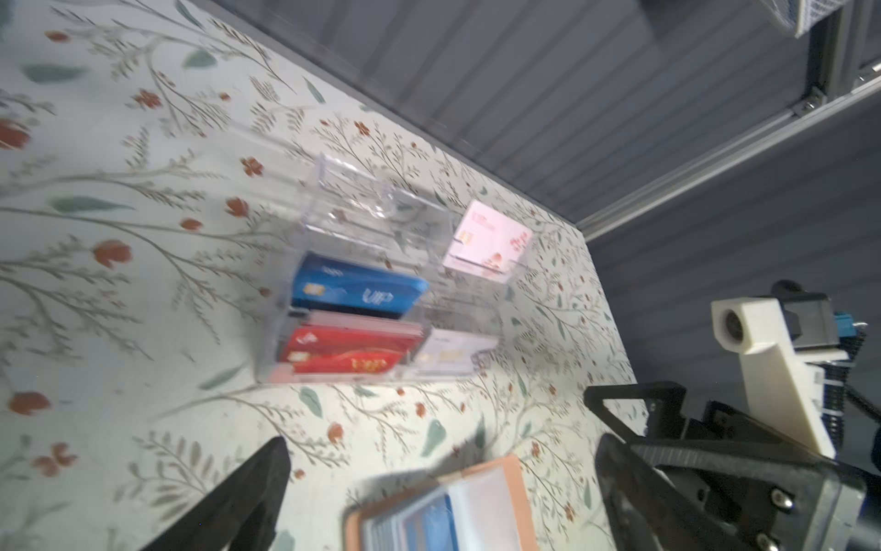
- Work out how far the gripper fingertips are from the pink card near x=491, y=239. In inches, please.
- About 8.0 inches from the pink card near x=491, y=239.
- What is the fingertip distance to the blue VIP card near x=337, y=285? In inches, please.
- About 5.1 inches from the blue VIP card near x=337, y=285.
